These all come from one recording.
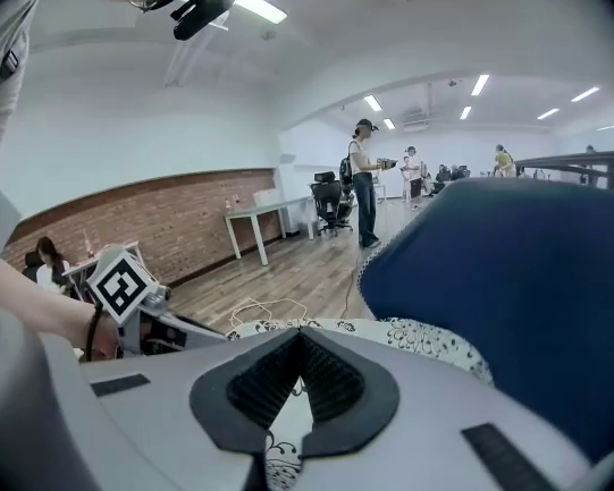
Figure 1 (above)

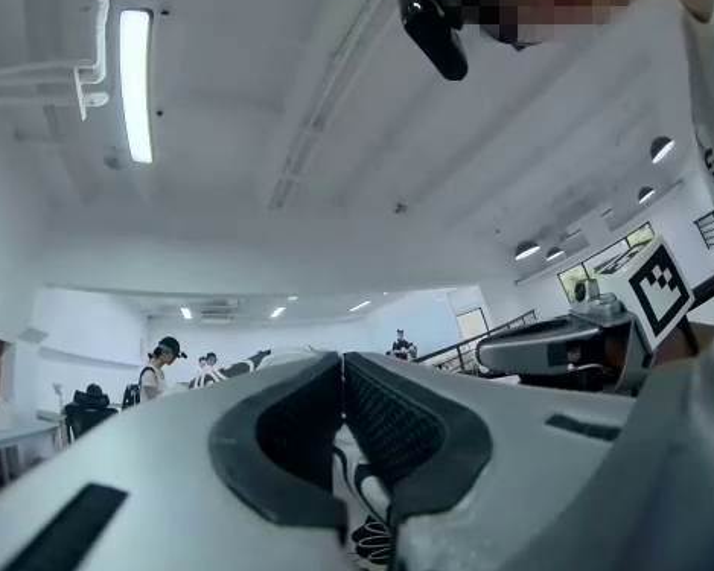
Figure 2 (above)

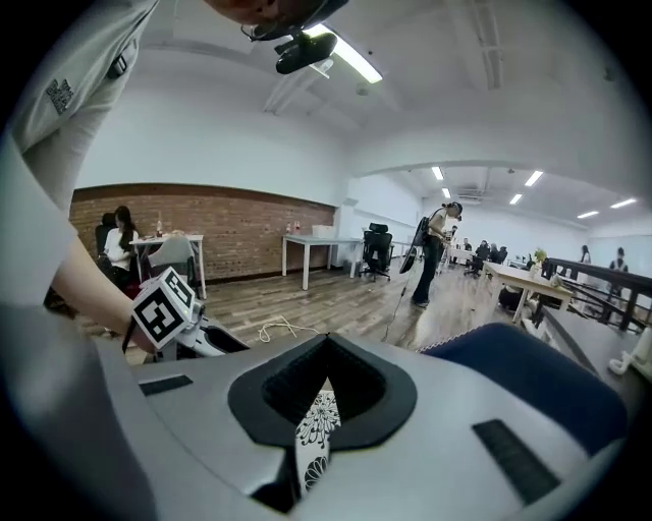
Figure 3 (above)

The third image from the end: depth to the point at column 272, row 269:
6.9 ft
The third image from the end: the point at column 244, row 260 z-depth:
8.5 ft
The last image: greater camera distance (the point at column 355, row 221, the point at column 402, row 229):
the point at column 402, row 229
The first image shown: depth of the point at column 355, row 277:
5.3 ft
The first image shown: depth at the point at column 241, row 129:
8.0 ft
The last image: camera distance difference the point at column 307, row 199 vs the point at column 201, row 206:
3.3 ft
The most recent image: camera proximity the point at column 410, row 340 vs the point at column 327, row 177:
the point at column 410, row 340
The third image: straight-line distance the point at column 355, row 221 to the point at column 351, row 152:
5.4 ft
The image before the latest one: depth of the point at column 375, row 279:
12.5 ft
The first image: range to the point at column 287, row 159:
10.5 ft
